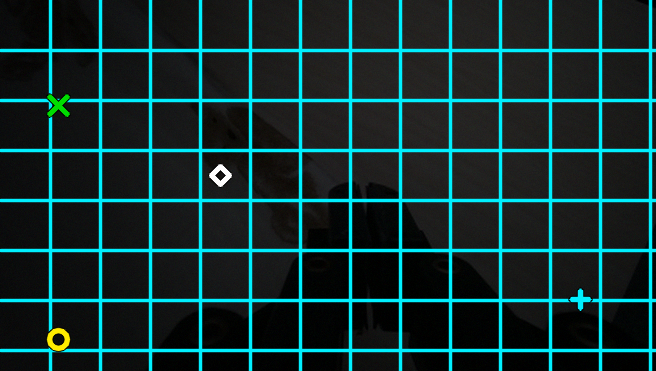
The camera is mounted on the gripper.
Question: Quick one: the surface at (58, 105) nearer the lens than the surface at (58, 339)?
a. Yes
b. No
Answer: b

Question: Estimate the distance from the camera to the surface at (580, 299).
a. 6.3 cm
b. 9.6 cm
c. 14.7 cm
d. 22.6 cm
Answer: c

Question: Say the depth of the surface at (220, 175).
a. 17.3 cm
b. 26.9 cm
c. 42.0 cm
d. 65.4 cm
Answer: a

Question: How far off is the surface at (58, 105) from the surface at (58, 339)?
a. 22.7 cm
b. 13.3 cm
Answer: b

